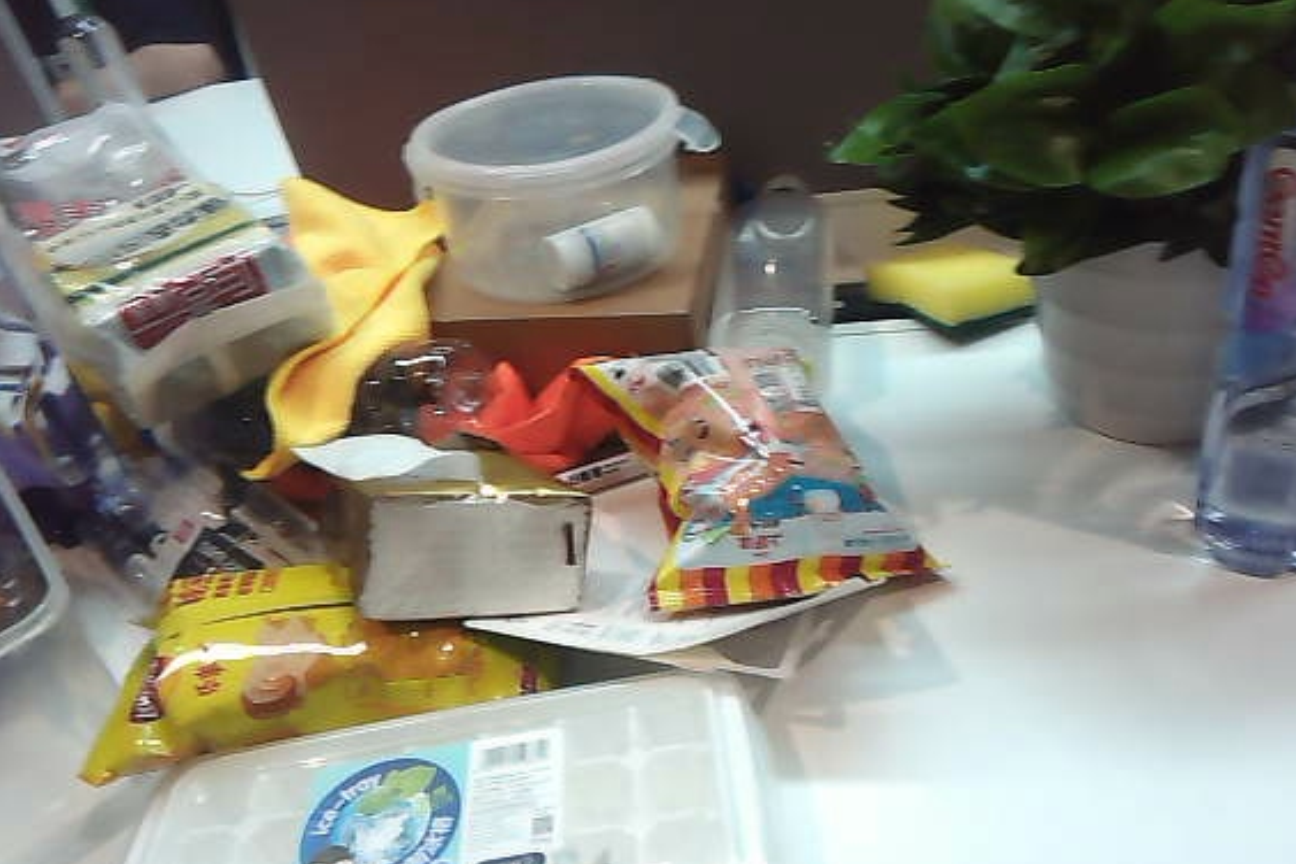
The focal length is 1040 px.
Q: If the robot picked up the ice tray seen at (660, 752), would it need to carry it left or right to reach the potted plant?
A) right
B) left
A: A
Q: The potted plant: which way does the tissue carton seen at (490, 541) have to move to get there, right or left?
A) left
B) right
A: B
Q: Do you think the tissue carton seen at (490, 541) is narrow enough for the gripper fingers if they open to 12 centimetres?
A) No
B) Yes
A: B
